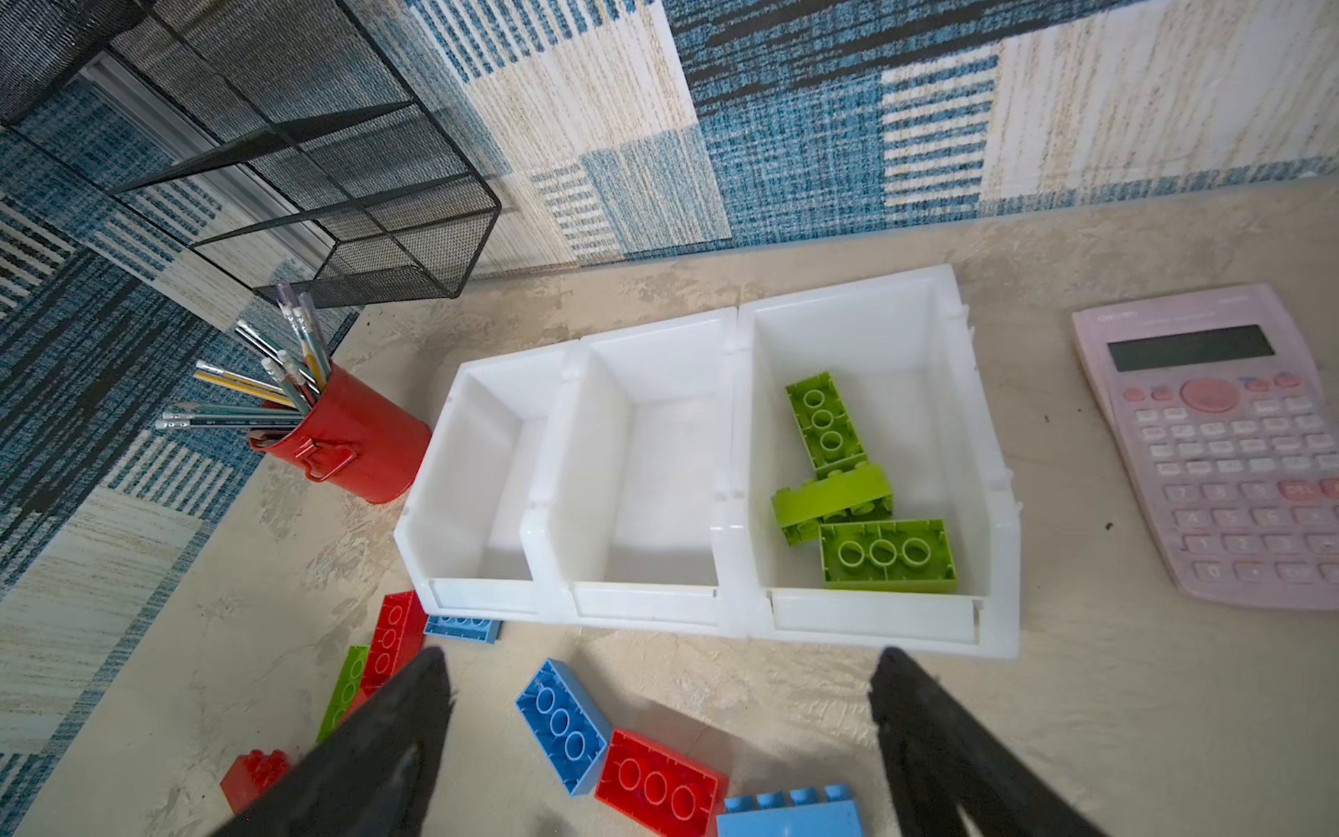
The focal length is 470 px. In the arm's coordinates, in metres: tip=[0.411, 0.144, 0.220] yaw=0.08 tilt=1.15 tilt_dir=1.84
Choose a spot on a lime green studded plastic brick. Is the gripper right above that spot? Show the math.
Lime green studded plastic brick: at (895, 553)
Where the gripper would land: (810, 747)
Gap right in the picture ≈ 0.063 m
Gap up in the picture ≈ 0.076 m
Picture right, in the arm's axes = (cos(yaw), sin(yaw)) = (cos(0.08), sin(0.08)) = (0.997, 0.080)
Picture up, in the arm's axes = (-sin(yaw), cos(yaw)) = (-0.080, 0.997)
Move = gap right · picture right + gap up · picture up = 0.063 · (0.997, 0.080) + 0.076 · (-0.080, 0.997) = (0.057, 0.081) m
New position = tip + move = (0.411, 0.144) + (0.057, 0.081) = (0.468, 0.225) m
Distance to move = √(0.057² + 0.081²) = 0.099 m
Lined up (within 0.02 m)? 0.099 ≥ 0.02, so no
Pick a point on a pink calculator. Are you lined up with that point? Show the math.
Pink calculator: at (1197, 364)
Where the gripper would land: (810, 747)
Gap right in the picture ≈ 0.231 m
Gap up in the picture ≈ 0.147 m
Picture right, in the arm's axes = (cos(yaw), sin(yaw)) = (cos(0.08), sin(0.08)) = (0.997, 0.080)
Picture up, in the arm's axes = (-sin(yaw), cos(yaw)) = (-0.080, 0.997)
Move = gap right · picture right + gap up · picture up = 0.231 · (0.997, 0.080) + 0.147 · (-0.080, 0.997) = (0.219, 0.165) m
New position = tip + move = (0.411, 0.144) + (0.219, 0.165) = (0.630, 0.309) m
Distance to move = √(0.219² + 0.165²) = 0.274 m
Lined up (within 0.02 m)? 0.274 ≥ 0.02, so no
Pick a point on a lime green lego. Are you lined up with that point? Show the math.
Lime green lego: at (351, 675)
Where the gripper would land: (810, 747)
Gap right in the picture ≈ -0.343 m
Gap up in the picture ≈ 0.055 m
Picture right, in the arm's axes = (cos(yaw), sin(yaw)) = (cos(0.08), sin(0.08)) = (0.997, 0.080)
Picture up, in the arm's axes = (-sin(yaw), cos(yaw)) = (-0.080, 0.997)
Move = gap right · picture right + gap up · picture up = -0.343 · (0.997, 0.080) + 0.055 · (-0.080, 0.997) = (-0.346, 0.027) m
New position = tip + move = (0.411, 0.144) + (-0.346, 0.027) = (0.065, 0.171) m
Distance to move = √((-0.346)² + 0.027²) = 0.347 m
Lined up (within 0.02 m)? 0.347 ≥ 0.02, so no
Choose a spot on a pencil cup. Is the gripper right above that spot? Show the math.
Pencil cup: at (360, 443)
Where the gripper would land: (810, 747)
Gap right in the picture ≈ -0.345 m
Gap up in the picture ≈ 0.223 m
Picture right, in the arm's axes = (cos(yaw), sin(yaw)) = (cos(0.08), sin(0.08)) = (0.997, 0.080)
Picture up, in the arm's axes = (-sin(yaw), cos(yaw)) = (-0.080, 0.997)
Move = gap right · picture right + gap up · picture up = -0.345 · (0.997, 0.080) + 0.223 · (-0.080, 0.997) = (-0.362, 0.195) m
New position = tip + move = (0.411, 0.144) + (-0.362, 0.195) = (0.049, 0.339) m
Distance to move = √((-0.362)² + 0.195²) = 0.411 m
Lined up (within 0.02 m)? 0.411 ≥ 0.02, so no
